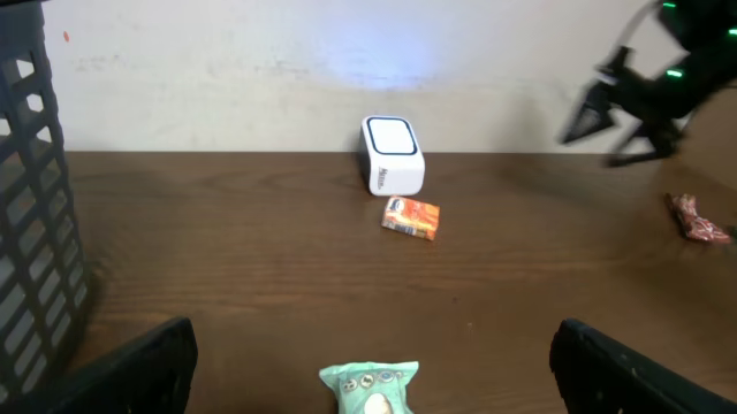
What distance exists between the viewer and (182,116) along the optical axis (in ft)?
1.960

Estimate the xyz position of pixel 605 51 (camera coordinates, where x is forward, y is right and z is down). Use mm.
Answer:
(714, 452, -303)

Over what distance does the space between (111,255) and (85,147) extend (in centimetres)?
28.2

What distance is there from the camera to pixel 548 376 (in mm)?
369

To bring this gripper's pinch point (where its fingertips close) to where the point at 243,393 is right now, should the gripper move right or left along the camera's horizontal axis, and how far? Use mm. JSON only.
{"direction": "left", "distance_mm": 106}

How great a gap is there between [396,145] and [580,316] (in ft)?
1.123

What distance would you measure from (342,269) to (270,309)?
10.0 centimetres

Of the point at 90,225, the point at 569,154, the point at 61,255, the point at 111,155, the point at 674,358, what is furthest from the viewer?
the point at 569,154

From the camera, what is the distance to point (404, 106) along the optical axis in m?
0.680

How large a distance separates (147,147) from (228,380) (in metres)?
0.453

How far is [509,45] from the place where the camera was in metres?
0.662

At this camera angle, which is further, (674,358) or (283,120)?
(283,120)

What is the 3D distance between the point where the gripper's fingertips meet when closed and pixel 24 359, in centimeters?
27.3

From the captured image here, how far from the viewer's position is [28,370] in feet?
0.806

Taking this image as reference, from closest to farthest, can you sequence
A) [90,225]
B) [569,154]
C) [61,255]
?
[61,255] < [90,225] < [569,154]

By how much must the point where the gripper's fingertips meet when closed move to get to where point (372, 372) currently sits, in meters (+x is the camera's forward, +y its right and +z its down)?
(0.225, 0.003, 0.107)

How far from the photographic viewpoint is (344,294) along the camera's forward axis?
41.8 cm

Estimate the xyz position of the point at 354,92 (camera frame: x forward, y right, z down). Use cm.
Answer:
(64.3, -2.8, -19.9)

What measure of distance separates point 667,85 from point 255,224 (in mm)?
527

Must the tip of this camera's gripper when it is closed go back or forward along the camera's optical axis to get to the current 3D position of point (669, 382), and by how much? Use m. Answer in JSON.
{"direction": "back", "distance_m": 0.033}

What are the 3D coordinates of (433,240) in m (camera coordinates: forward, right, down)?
(0.522, 0.088, 0.046)

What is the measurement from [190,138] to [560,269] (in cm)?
60.4

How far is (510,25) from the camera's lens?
25.29 inches

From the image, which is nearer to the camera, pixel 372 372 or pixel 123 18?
pixel 372 372

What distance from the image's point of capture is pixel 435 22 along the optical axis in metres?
0.609

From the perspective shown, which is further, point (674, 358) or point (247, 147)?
point (247, 147)

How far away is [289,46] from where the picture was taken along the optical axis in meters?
0.577
